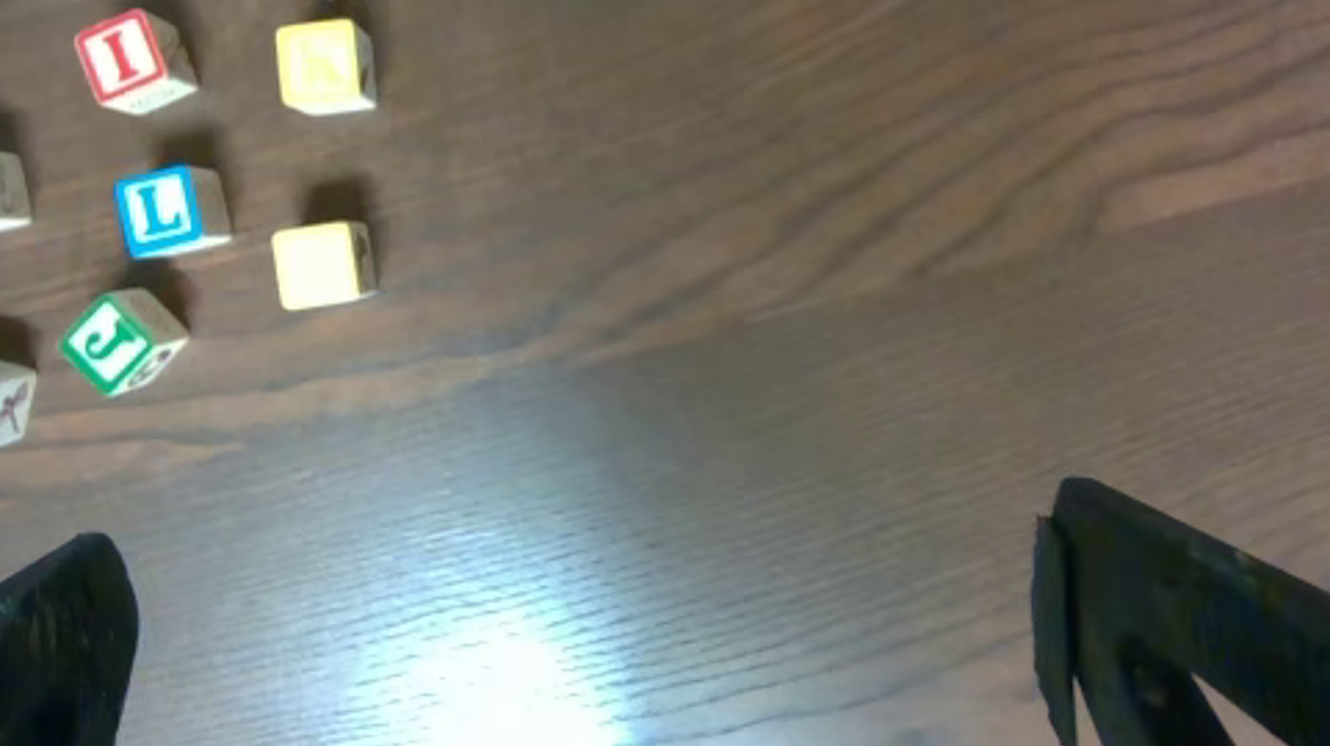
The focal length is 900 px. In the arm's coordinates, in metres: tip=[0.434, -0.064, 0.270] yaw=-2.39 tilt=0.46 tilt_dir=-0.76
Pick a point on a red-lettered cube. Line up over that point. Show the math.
Red-lettered cube: pixel (128, 48)
Where the gripper would land: (582, 358)
Offset right in the picture: about -0.177 m
Offset up in the picture: about 0.122 m
Picture right, in the arm's axes = (cos(yaw), sin(yaw)) = (cos(-2.39), sin(-2.39)) = (-0.731, -0.683)
Picture up, in the arm's axes = (-sin(yaw), cos(yaw)) = (0.683, -0.731)
Move = offset right * picture right + offset up * picture up = -0.177 * (-0.731, -0.683) + 0.122 * (0.683, -0.731) = (0.213, 0.032) m
Goal = tip + move = (0.434, -0.064) + (0.213, 0.032) = (0.647, -0.032) m
Length of the move = sqrt(0.213^2 + 0.032^2) = 0.215 m
Lined up already (within 0.02 m)? 0.215 >= 0.02, so no
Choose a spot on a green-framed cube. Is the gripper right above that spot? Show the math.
Green-framed cube: pixel (128, 338)
Where the gripper would land: (582, 358)
Offset right in the picture: about -0.177 m
Offset up in the picture: about 0.008 m
Picture right, in the arm's axes = (cos(yaw), sin(yaw)) = (cos(-2.39), sin(-2.39)) = (-0.731, -0.683)
Picture up, in the arm's axes = (-sin(yaw), cos(yaw)) = (0.683, -0.731)
Move = offset right * picture right + offset up * picture up = -0.177 * (-0.731, -0.683) + 0.008 * (0.683, -0.731) = (0.135, 0.115) m
Goal = tip + move = (0.434, -0.064) + (0.135, 0.115) = (0.569, 0.051) m
Length of the move = sqrt(0.135^2 + 0.115^2) = 0.177 m
Lined up (within 0.02 m)? 0.177 >= 0.02, so no
